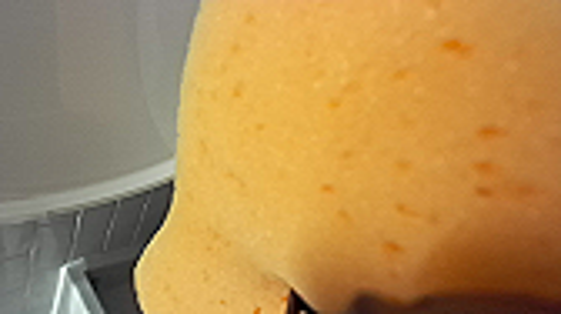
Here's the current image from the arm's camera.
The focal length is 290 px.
From the lens, the spot at (38, 245) is about 597 mm away.
Taking the spot at (38, 25) as the reference, the spot at (61, 295) is farther away by 483 mm.
Comparing how far the spot at (95, 185) and the spot at (108, 285) are from the camera, the nearer is the spot at (95, 185).
The spot at (151, 212) appears at a camera distance of 784 mm.
The distance between the lens and the spot at (68, 245) is 654 mm.
A string stretched from the spot at (38, 25) to the spot at (151, 212) would measure 628 mm.
The straight-line distance between the spot at (108, 285) and the spot at (61, 295) is 115 mm.
